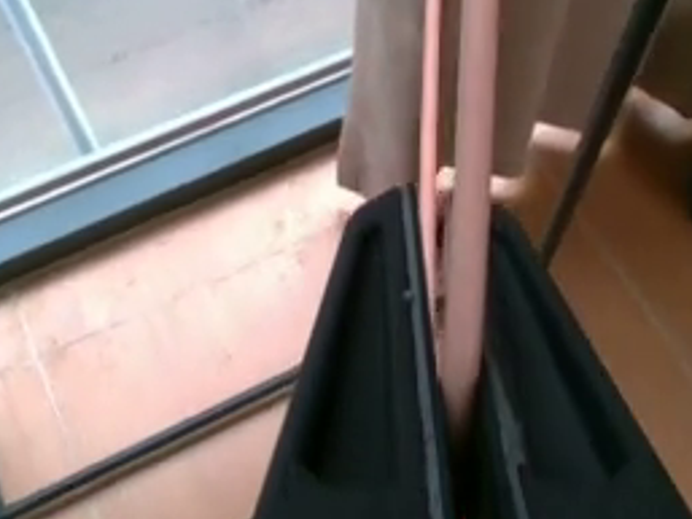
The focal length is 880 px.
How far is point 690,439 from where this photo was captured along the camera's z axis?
1280 millimetres

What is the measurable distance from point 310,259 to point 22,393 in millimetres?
485

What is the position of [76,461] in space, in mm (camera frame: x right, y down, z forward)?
(-392, 293, 1278)

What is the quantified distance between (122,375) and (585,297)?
728 mm

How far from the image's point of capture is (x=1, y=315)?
1390mm

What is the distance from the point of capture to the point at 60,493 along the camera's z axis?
124.1cm

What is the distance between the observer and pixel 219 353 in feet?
4.439

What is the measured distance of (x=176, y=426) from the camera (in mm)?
1285

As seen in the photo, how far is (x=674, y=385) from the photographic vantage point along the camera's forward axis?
1.320m

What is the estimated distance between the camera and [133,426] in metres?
1.302

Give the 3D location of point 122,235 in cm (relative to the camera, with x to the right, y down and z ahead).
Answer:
(-37.3, -4.0, 146.4)

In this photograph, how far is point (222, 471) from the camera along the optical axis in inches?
49.84

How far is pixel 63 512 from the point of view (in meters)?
1.242

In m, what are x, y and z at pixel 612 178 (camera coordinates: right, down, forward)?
(0.453, -0.138, 1.490)
